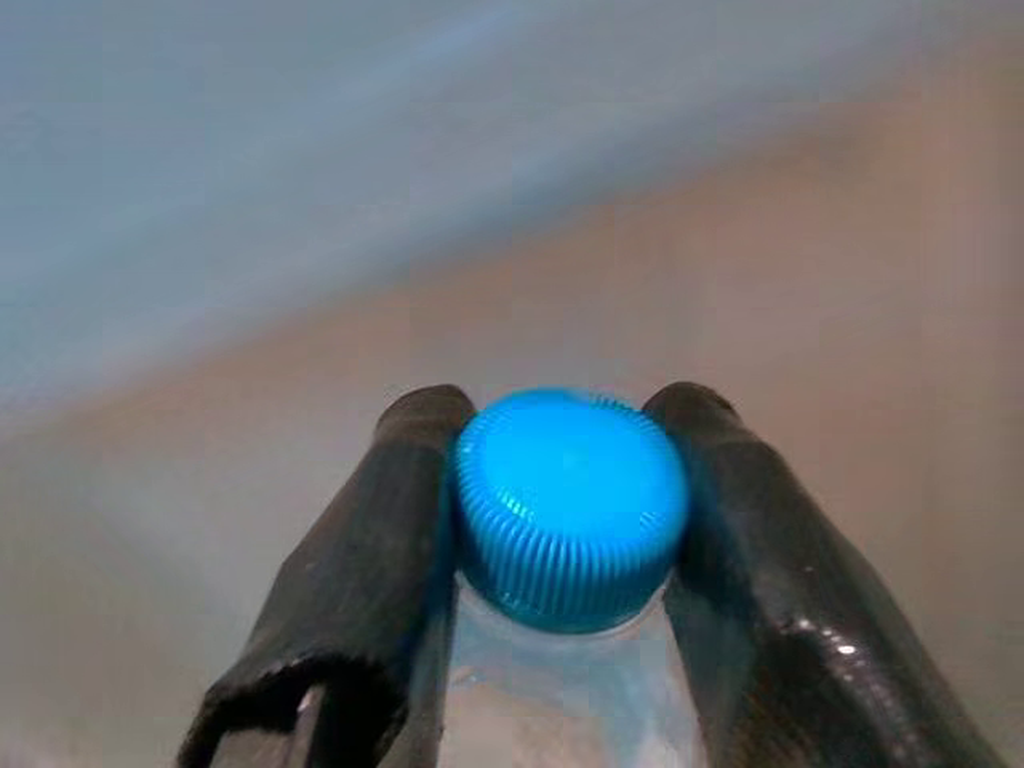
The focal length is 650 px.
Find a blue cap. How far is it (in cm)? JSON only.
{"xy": [573, 495], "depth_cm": 7.3}
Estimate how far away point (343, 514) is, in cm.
6.5
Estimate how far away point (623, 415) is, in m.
0.082
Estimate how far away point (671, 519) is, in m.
0.073
